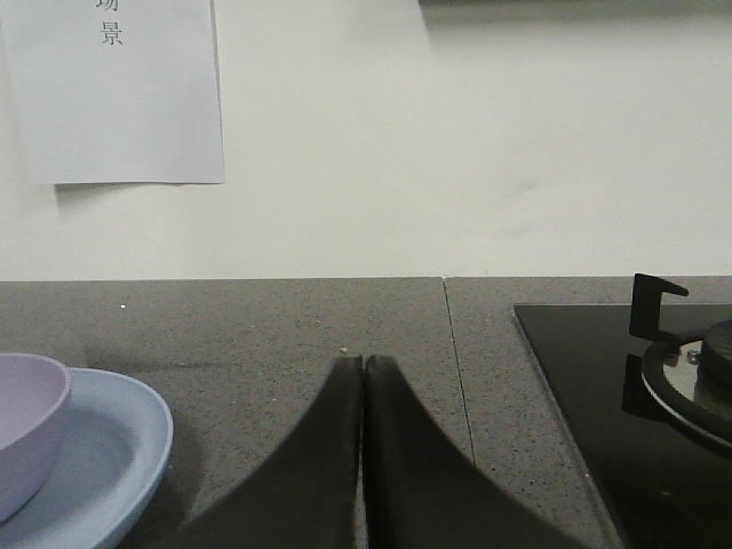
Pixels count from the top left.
Check whether the distance from the camera to the point at (404, 484) exceeds 4 centimeters. (Y/N)
Y.
How far from the point at (478, 525) is the point at (211, 278)? [cm]
63.6 centimeters.
The point at (671, 61): less than 80 centimeters from camera? (Y/N)
Y.
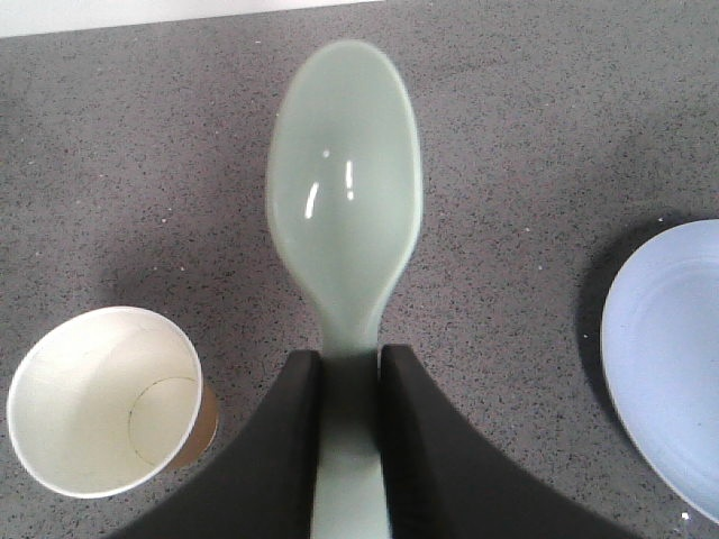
Check whether the distance from the camera to the point at (673, 500) exceeds 60 centimeters. (Y/N)
N.
How far from the point at (381, 28) is the point at (142, 130)? [cm]
24.0 centimeters.
The point at (657, 408): less than 60 centimeters from camera? (Y/N)
Y.
